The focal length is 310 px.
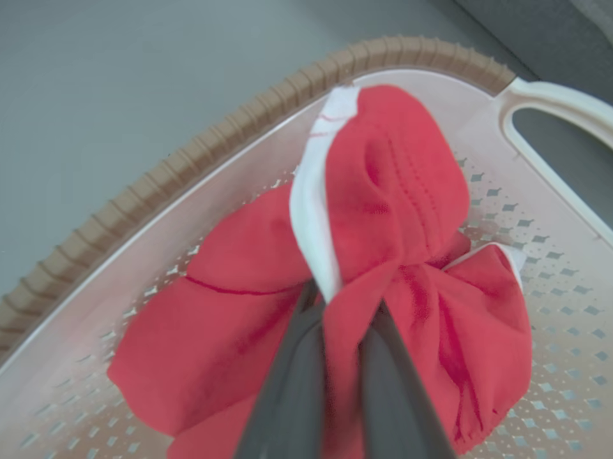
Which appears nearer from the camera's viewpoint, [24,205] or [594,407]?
[594,407]

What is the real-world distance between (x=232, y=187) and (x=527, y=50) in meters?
0.252

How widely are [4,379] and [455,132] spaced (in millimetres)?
205

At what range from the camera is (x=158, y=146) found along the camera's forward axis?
0.876ft

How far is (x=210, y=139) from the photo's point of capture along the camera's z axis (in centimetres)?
11.7

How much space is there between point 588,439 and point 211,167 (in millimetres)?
208

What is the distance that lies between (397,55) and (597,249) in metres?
0.122

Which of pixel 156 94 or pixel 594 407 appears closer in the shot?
pixel 594 407

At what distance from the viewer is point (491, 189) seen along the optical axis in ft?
0.468

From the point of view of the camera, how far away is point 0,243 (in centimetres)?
24.2

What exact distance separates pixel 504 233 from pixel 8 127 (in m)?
0.362

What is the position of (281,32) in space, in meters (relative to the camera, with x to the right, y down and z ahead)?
(-0.024, -0.192, 0.300)

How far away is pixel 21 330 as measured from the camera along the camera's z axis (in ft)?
0.367

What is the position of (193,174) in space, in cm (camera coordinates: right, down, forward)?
(-4.1, -2.1, 12.1)

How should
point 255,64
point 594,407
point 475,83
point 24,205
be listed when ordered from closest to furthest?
1. point 475,83
2. point 594,407
3. point 24,205
4. point 255,64

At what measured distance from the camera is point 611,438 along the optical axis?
0.395 feet

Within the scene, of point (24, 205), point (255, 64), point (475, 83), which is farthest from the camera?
point (255, 64)

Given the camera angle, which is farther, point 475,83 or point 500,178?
point 500,178

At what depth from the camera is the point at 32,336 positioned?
118 mm

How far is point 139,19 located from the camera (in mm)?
286

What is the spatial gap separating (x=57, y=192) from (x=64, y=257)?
0.603ft

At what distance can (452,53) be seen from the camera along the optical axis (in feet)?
0.349

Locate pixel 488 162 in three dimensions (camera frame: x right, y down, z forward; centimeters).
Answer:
(8.4, -3.1, 13.4)
